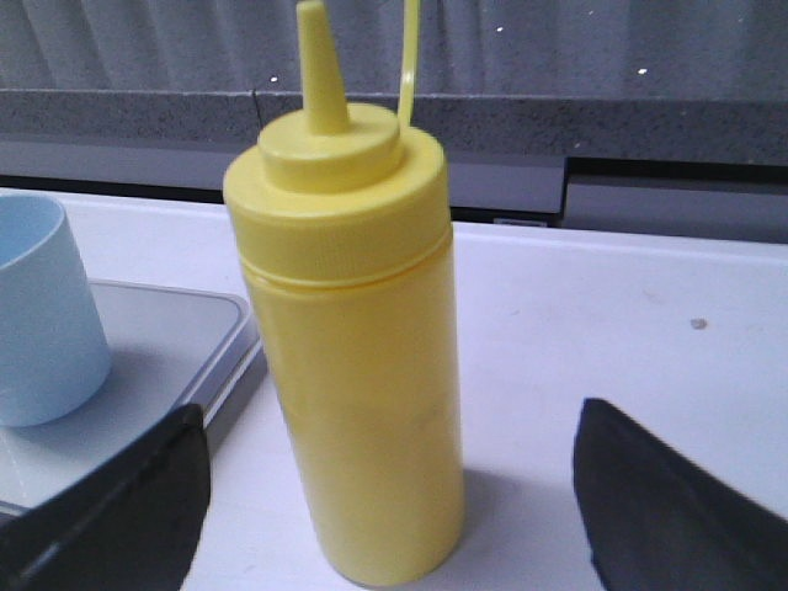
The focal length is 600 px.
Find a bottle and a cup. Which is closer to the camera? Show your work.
Bottle: at (337, 197), depth ~ 14.9 cm
Cup: at (53, 344), depth ~ 25.1 cm
Comparison: 14.9 < 25.1
Closer to the camera: bottle
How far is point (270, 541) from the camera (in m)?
0.25
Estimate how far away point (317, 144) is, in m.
0.15
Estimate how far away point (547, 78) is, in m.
0.41
